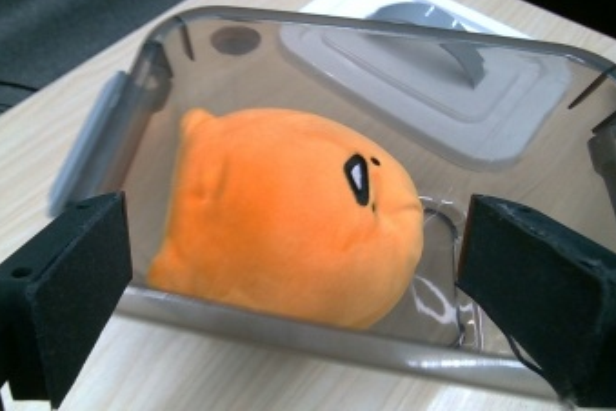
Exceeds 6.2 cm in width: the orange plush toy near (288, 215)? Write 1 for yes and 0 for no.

1

